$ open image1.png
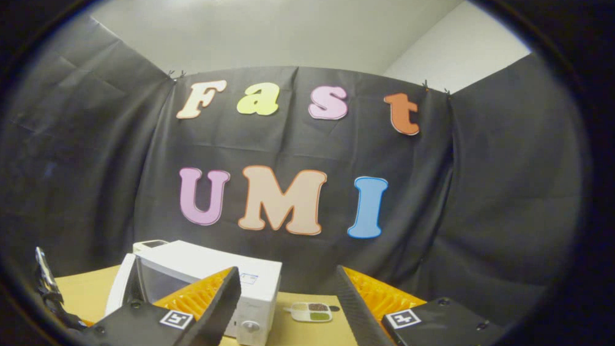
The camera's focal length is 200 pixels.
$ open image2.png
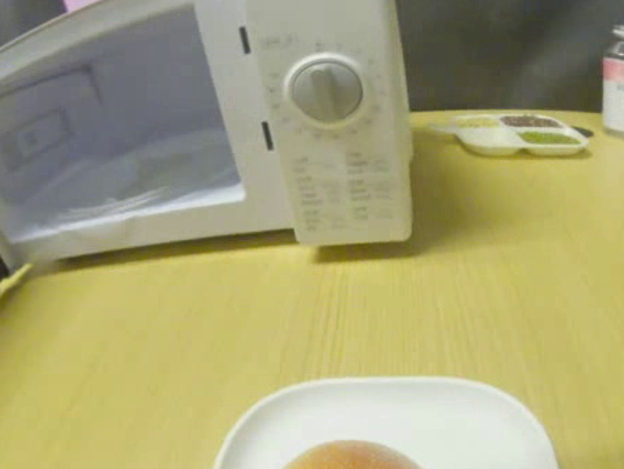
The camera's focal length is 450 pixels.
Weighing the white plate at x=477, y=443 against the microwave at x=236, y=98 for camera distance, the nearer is the white plate.
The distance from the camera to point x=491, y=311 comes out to 23 cm.
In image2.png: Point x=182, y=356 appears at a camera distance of 25 cm.
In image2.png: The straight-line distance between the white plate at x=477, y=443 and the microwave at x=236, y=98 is 28 cm.
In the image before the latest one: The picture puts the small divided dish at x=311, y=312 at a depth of 58 cm.
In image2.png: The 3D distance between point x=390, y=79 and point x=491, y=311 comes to 16 cm.
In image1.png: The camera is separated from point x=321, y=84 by 94 cm.
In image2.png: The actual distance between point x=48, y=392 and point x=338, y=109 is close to 27 cm.
